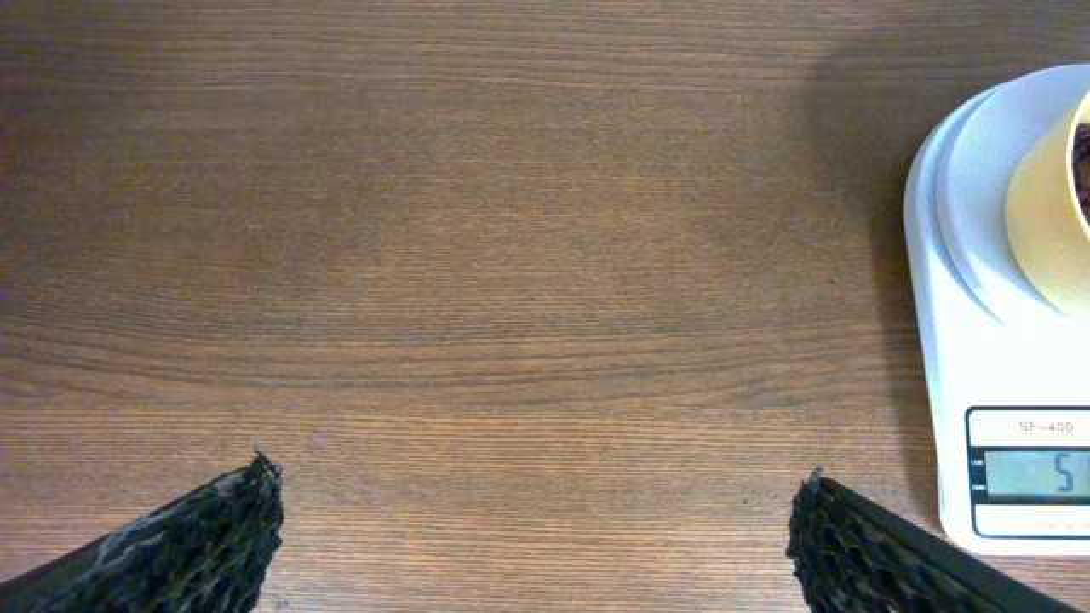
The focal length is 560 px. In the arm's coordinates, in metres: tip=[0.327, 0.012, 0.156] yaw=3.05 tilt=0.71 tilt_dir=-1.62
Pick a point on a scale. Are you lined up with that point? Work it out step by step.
Scale: pixel (1005, 341)
Going straight down, the gripper lands at: (555, 469)
Offset right in the image ≈ 0.200 m
Offset up in the image ≈ 0.056 m
Image right, in the arm's axes = (cos(yaw), sin(yaw)) = (cos(3.05), sin(3.05)) = (-0.996, 0.091)
Image up, in the arm's axes = (-sin(yaw), cos(yaw)) = (-0.091, -0.996)
Move = offset right × image right + offset up × image up = 0.200 × (-0.996, 0.091) + 0.056 × (-0.091, -0.996) = (-0.204, -0.038) m
Target = tip + move = (0.327, 0.012) + (-0.204, -0.038) = (0.123, -0.026) m
Length of the move = √((-0.204)² + (-0.038)²) = 0.208 m
Lined up (within 0.02 m)? 0.208 ≥ 0.02, so no
